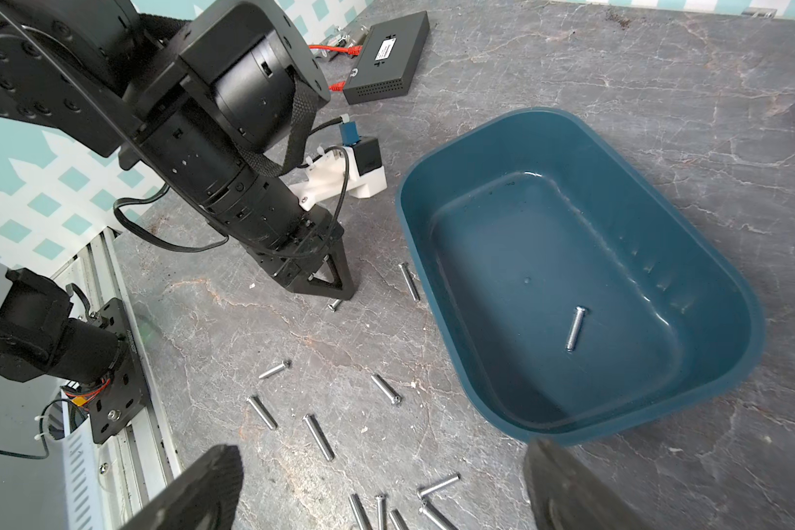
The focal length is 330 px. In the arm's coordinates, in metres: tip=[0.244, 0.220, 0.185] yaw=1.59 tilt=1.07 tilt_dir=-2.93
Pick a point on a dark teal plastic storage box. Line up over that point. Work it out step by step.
Dark teal plastic storage box: at (537, 226)
Going straight down, the gripper lands at: (464, 495)
Gap right in the image ≈ 0.095 m
Gap up in the image ≈ 0.202 m
Image right, in the arm's axes = (cos(yaw), sin(yaw)) = (cos(1.59), sin(1.59)) = (-0.019, 1.000)
Image up, in the arm's axes = (-sin(yaw), cos(yaw)) = (-1.000, -0.019)
Move = gap right · image right + gap up · image up = 0.095 · (-0.019, 1.000) + 0.202 · (-1.000, -0.019) = (-0.204, 0.091) m
New position = tip + move = (0.244, 0.220) + (-0.204, 0.091) = (0.040, 0.311) m
Length of the move = √((-0.204)² + 0.091²) = 0.223 m
Lined up before moving (within 0.02 m)? 0.223 ≥ 0.02, so no
